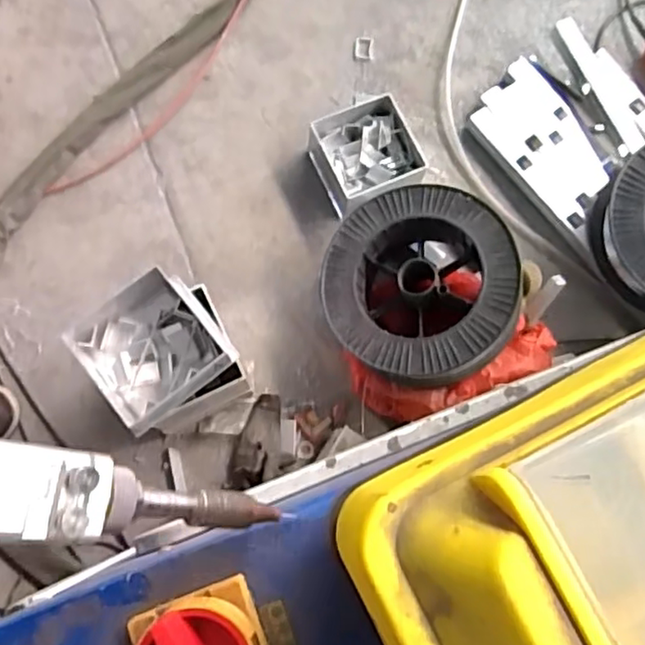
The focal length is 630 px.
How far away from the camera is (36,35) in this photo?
1.18 meters

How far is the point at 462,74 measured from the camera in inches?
47.75

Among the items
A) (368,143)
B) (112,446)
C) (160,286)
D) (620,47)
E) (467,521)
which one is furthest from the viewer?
(620,47)

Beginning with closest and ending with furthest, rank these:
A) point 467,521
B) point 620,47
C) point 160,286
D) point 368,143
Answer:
point 467,521 → point 160,286 → point 368,143 → point 620,47

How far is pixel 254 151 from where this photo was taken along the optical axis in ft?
3.91

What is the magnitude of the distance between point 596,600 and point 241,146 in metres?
1.13

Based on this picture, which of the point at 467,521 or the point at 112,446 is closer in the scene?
the point at 467,521

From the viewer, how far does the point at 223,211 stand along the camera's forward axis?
3.808 ft

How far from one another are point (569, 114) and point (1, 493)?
47.62 inches

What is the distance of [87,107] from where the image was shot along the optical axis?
3.898 feet

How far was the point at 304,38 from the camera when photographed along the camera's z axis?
1.19m

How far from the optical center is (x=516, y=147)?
113.8 centimetres

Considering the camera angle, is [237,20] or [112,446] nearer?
[112,446]

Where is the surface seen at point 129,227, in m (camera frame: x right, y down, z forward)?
(-0.342, -0.169, 1.125)

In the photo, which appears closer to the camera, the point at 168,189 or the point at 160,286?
the point at 160,286

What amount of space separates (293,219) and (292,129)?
179mm

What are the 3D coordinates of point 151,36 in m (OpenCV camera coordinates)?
(-0.324, -0.543, 1.204)

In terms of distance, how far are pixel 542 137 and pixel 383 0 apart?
409mm

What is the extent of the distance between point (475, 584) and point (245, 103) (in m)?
1.15

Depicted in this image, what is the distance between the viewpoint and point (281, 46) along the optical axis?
46.70 inches

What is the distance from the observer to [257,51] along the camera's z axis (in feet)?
3.91

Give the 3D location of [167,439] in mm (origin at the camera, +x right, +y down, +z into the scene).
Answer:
(-247, 186, 1010)

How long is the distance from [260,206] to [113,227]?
0.26 m
